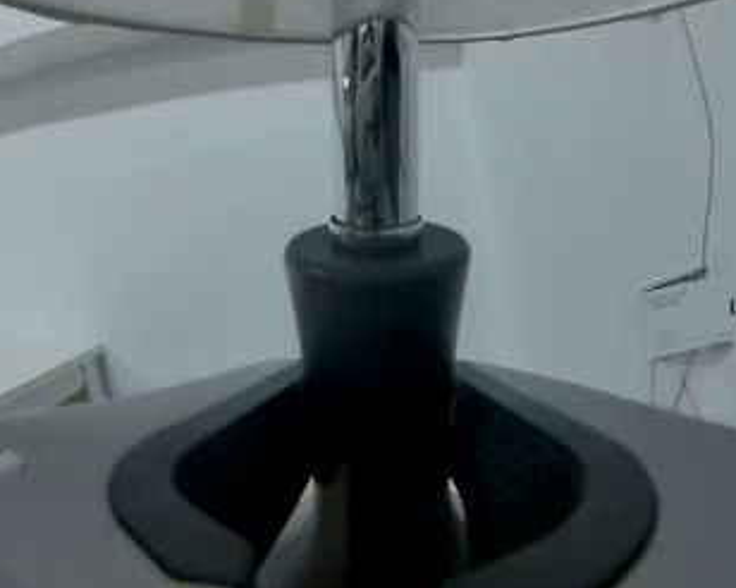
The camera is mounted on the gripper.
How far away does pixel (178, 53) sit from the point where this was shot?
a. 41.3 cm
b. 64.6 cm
b
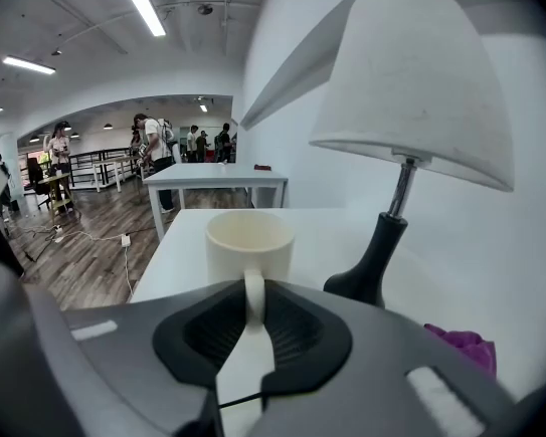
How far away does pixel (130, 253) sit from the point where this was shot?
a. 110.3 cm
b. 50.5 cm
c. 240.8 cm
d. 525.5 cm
a
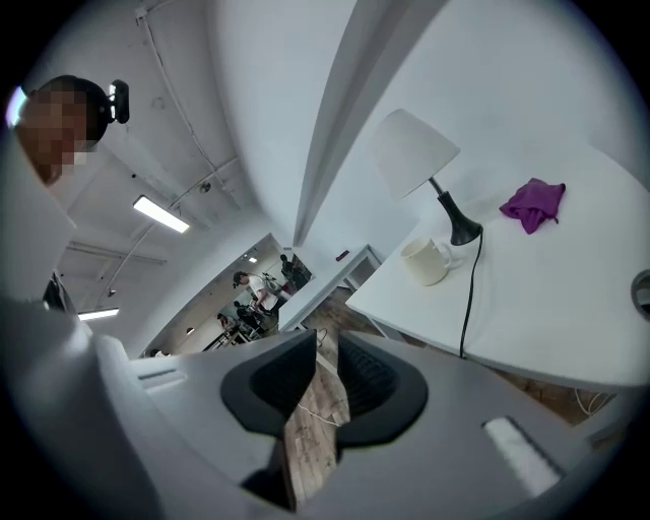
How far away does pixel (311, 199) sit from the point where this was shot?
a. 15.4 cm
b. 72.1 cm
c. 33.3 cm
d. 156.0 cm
d
